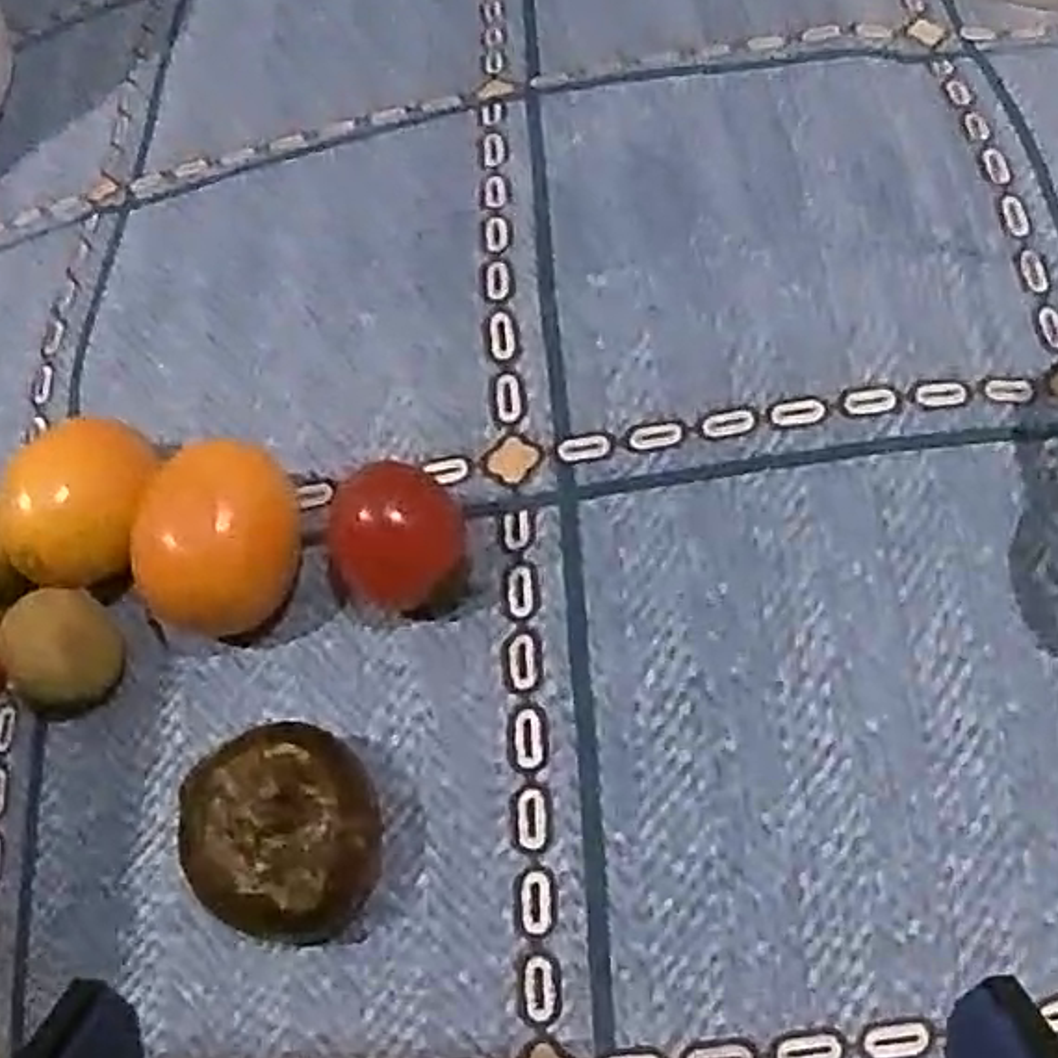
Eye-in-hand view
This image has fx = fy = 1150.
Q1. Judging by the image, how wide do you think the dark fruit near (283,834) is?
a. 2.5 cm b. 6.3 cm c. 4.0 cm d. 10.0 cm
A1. c. 4.0 cm

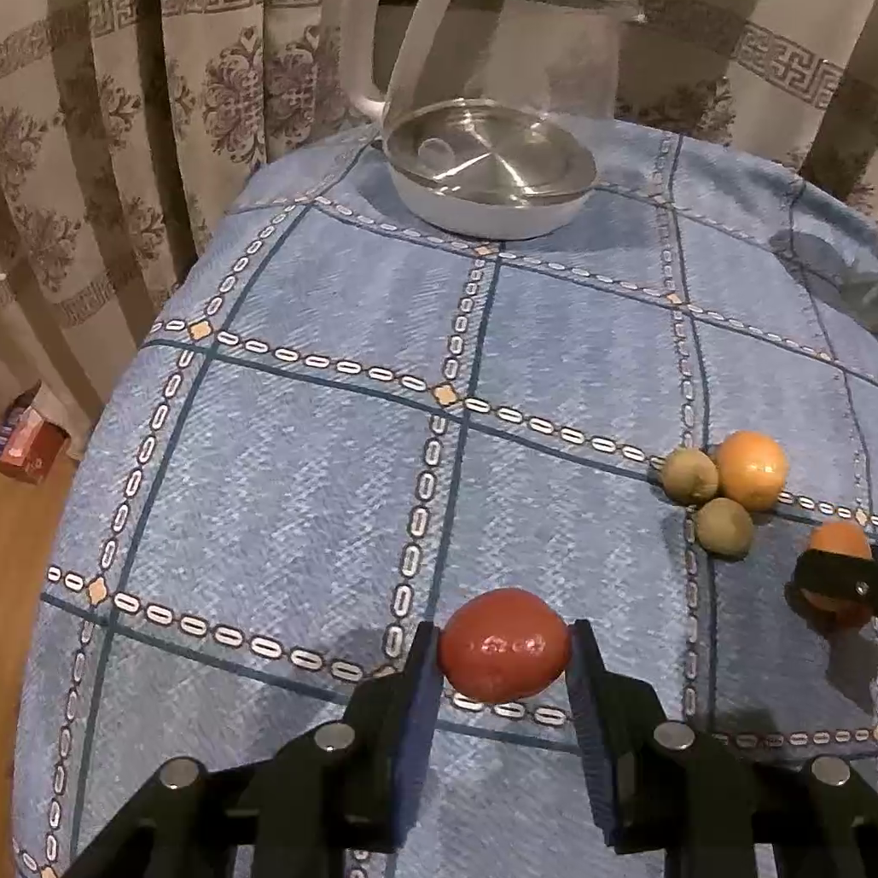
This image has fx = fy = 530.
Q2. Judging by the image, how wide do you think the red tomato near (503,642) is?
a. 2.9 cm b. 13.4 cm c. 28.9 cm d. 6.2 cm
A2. a. 2.9 cm

